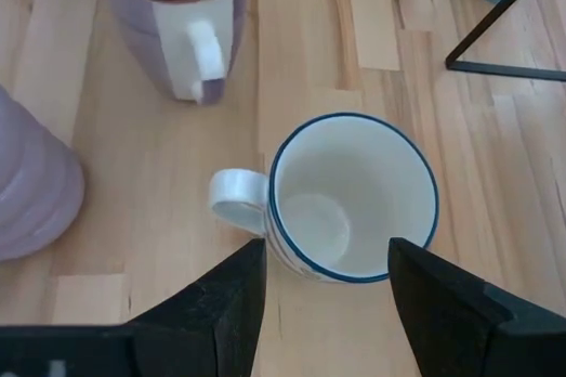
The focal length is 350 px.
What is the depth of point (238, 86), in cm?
29.7
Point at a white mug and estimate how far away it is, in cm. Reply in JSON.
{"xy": [294, 208], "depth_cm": 27.3}
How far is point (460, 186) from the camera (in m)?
0.308
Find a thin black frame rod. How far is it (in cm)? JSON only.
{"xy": [482, 68], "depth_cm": 35.3}
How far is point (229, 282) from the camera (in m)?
0.075
